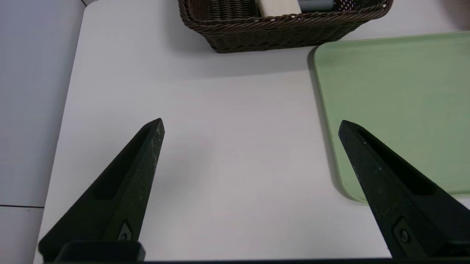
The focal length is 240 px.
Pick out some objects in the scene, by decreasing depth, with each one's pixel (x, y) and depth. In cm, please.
- green tray: [412, 93]; 38.0 cm
- brown wicker basket: [228, 26]; 31.8 cm

